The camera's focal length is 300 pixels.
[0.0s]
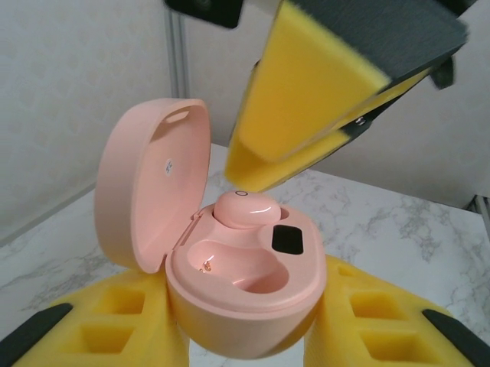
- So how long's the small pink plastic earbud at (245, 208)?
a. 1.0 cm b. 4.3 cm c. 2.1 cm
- c
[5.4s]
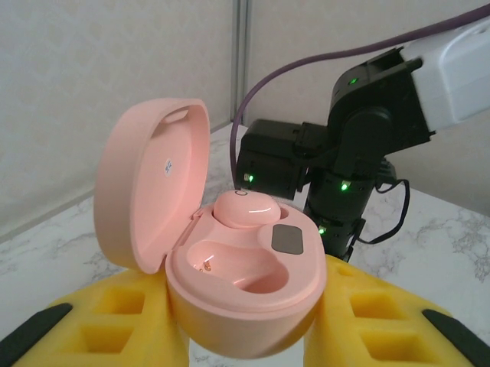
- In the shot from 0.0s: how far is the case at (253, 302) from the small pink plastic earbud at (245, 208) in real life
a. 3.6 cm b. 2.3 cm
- a
